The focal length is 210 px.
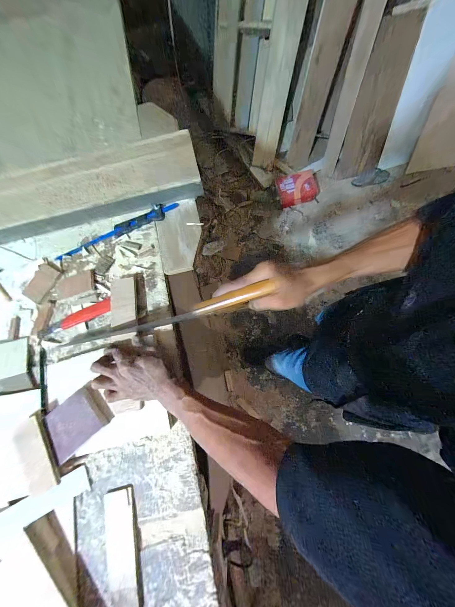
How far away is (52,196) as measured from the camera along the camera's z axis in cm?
50.3

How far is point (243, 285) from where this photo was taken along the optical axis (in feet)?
1.013

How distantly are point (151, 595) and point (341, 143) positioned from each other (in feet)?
6.832

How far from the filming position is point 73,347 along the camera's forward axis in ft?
1.415

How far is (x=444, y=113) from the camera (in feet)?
4.468

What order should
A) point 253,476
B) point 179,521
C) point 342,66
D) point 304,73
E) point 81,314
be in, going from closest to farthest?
point 253,476, point 179,521, point 81,314, point 342,66, point 304,73

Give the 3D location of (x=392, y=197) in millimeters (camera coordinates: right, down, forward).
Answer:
(1164, -749, 1468)

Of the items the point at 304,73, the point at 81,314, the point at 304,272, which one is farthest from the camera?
the point at 304,73

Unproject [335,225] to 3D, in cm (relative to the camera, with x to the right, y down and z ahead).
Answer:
(73.0, -53.0, 141.3)

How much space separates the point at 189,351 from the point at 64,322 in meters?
0.831

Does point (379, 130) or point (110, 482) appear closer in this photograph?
point (110, 482)

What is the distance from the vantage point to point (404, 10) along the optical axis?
1.039 m

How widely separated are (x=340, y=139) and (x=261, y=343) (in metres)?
1.462

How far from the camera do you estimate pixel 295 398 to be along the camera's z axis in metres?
1.175

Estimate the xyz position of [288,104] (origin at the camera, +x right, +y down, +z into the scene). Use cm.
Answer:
(43.9, -143.1, 150.3)

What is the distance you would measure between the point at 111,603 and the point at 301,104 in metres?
2.157

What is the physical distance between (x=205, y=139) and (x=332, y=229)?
1078mm

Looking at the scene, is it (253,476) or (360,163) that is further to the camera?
(360,163)

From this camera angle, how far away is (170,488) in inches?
14.17

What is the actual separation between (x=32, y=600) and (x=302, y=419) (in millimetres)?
1111

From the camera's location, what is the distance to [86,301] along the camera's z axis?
0.447m

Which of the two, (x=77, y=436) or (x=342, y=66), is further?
(x=342, y=66)

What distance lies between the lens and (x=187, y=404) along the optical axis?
30.6cm
